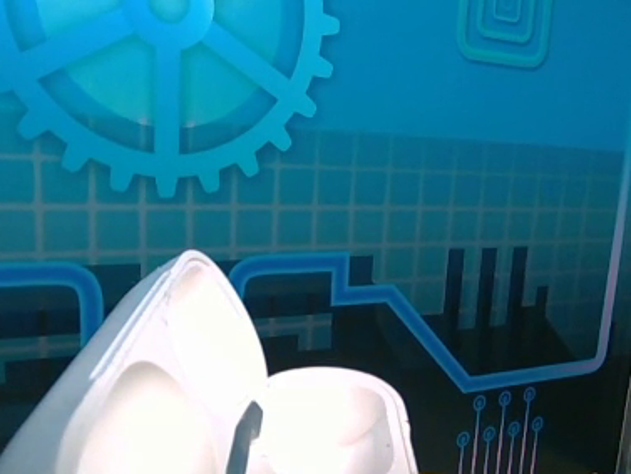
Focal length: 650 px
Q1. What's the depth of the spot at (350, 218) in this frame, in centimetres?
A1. approx. 59.4 centimetres

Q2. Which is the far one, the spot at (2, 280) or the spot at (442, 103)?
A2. the spot at (442, 103)

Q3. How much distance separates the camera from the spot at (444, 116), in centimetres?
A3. approx. 62.7 centimetres

